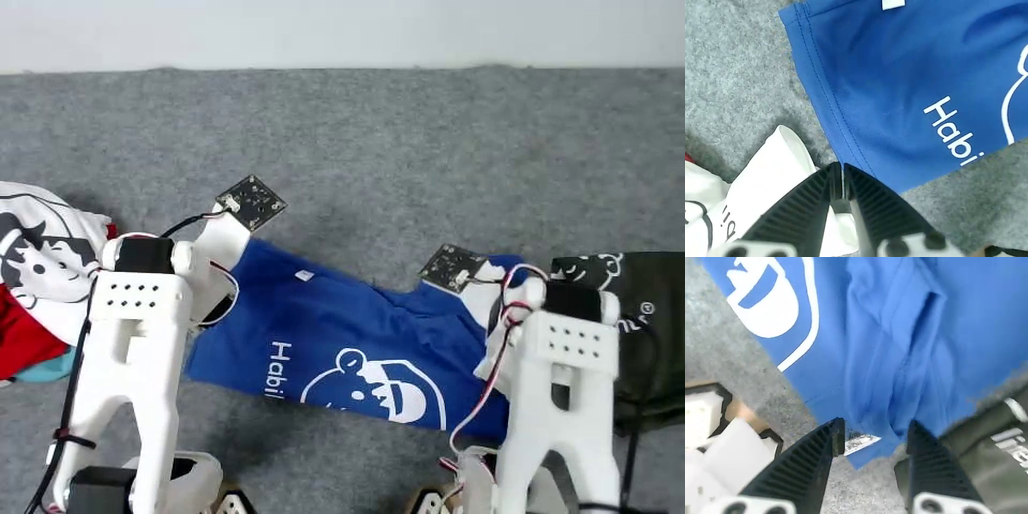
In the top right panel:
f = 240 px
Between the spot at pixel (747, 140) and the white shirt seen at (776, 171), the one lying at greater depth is the spot at pixel (747, 140).
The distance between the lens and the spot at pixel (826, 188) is 10.8 cm.
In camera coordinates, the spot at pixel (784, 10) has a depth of 17.5 cm.
